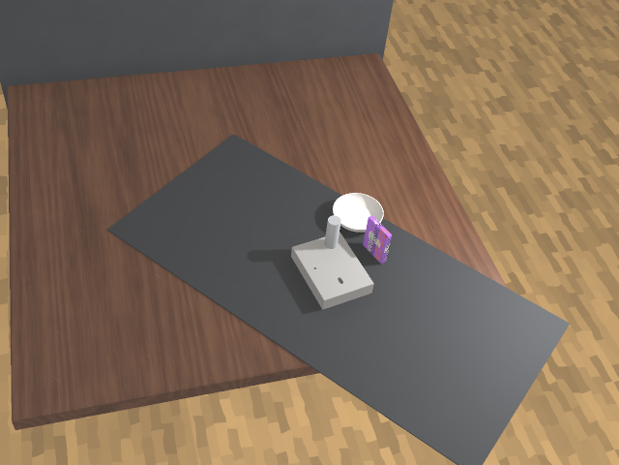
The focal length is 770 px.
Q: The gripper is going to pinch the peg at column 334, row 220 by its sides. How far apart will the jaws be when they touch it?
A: 2.0 cm
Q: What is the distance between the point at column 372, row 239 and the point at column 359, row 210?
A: 9.2 cm
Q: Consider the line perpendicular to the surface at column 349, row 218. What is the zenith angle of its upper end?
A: 0 deg
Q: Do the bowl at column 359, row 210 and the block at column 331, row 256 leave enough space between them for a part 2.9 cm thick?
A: No
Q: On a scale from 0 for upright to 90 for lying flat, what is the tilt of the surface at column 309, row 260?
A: 90 deg
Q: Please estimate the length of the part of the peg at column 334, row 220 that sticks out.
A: 5.4 cm
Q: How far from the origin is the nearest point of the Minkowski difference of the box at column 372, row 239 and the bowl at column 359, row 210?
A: 1.0 cm
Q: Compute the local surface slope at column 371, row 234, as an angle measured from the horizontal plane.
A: 90 deg
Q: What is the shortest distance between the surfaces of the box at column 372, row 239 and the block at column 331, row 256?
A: 3.3 cm
